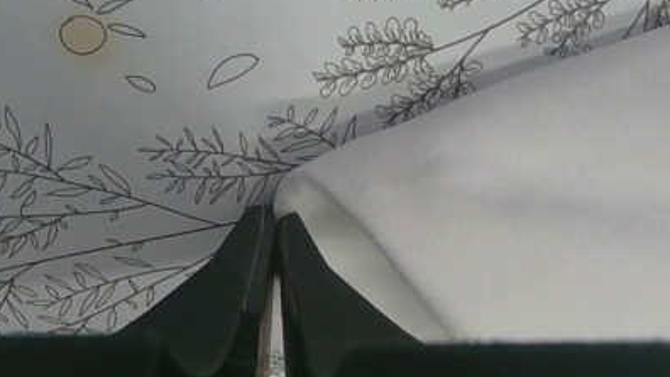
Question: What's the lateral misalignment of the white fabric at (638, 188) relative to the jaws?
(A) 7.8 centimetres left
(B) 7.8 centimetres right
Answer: B

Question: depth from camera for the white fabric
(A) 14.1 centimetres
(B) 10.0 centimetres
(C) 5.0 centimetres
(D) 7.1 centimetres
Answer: A

